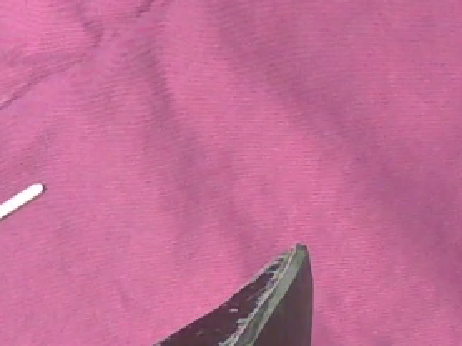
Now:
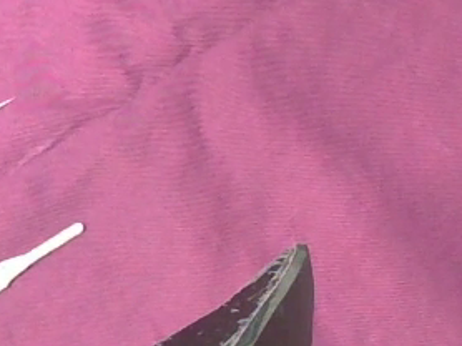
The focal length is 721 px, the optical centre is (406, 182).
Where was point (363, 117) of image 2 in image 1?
[335, 71]
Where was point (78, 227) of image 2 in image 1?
[37, 187]
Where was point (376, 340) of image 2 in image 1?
[350, 301]
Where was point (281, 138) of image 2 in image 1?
[250, 94]
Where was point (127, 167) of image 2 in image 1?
[87, 124]
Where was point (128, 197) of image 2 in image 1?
[90, 155]
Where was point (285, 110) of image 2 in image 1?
[253, 64]
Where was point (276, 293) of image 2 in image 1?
on the gripper
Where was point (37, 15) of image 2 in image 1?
out of view
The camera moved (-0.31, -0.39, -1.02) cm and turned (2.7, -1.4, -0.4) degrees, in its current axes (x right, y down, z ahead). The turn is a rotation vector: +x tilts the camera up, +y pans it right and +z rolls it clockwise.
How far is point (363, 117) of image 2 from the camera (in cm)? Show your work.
In image 1: (335, 71)
Lens distortion: small
With the camera's turn undone = (335, 71) rotated by (-2.7, 1.4, 0.4) degrees = (354, 105)
Parallax in y = 105 - 117 = -12 px
Pixels from centre = 105 - 182 = -77 px
Depth = (focal length * move down - pixels from centre * move ahead) / parallax = (721 * (-0.39) - (-77) * (-1.02)) / (-12) = (-281.19 - 78.54) / (-12) = -359.73 / (-12) = 30.0 cm
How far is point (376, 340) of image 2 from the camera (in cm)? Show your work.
In image 1: (350, 301)
Lens distortion: small
With the camera's turn undone = (350, 301) rotated by (-2.7, 1.4, 0.4) degrees = (366, 336)
Parallax in x = 366 - 376 = -10 px
Pixels from centre = 366 - 406 = -40 px
Depth = (focal length * move right - pixels from centre * move ahead) / parallax = (721 * (-0.31) - (-40) * (-1.02)) / (-10) = (-223.51 - 40.8) / (-10) = -264.31 / (-10) = 26.4 cm
